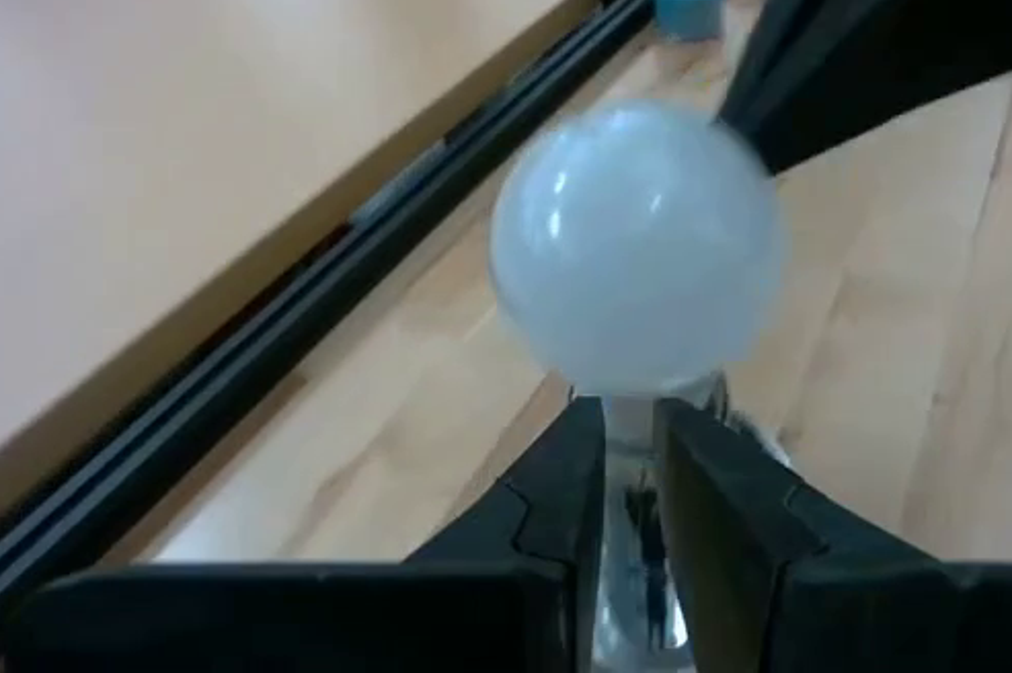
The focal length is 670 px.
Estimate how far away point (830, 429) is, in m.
0.243
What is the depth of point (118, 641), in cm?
3.5
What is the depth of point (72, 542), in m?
0.229
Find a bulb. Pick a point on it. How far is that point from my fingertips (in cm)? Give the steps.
Where the fingertips would meet: pixel (629, 426), depth ≈ 11.0 cm
Bulb: pixel (637, 230), depth ≈ 11.1 cm
Forward = object depth − fingertip depth = 11.1 − 11.0 = 0.1 cm
Right of the fingertips ≈ 0.1 cm
Down from the fingertips ≈ -3.2 cm
Total distance = √(forward² + right² + down²) = √(0.1² + 0.1² + (-3.2)²) = 3.2 cm
